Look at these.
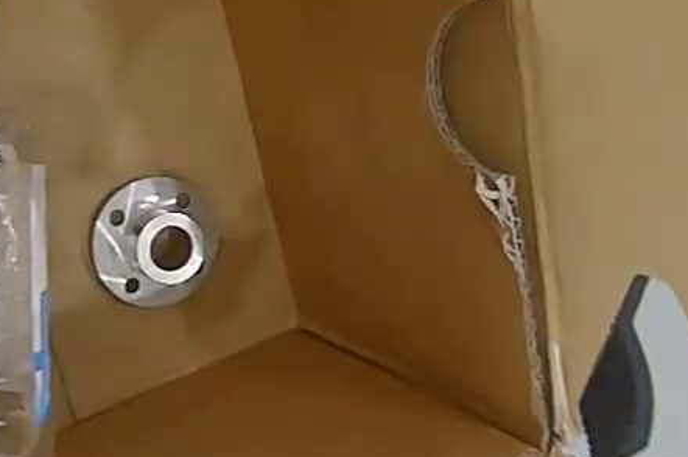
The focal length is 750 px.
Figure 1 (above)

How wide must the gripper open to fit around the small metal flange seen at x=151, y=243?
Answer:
About 5.1 cm.
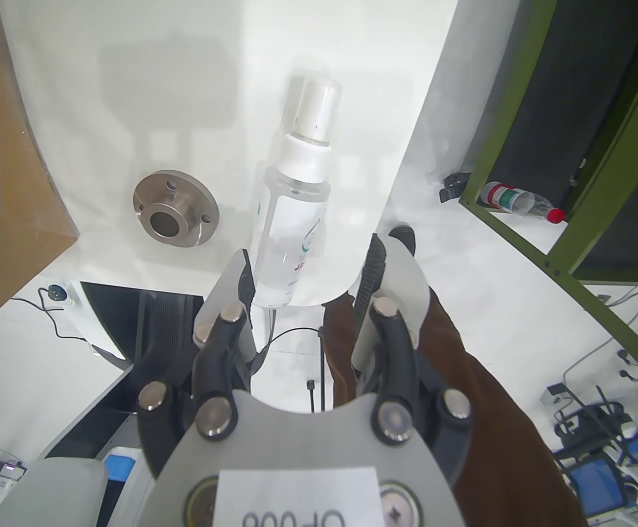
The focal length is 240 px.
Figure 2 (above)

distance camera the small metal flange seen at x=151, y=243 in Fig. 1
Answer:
About 31.8 cm.
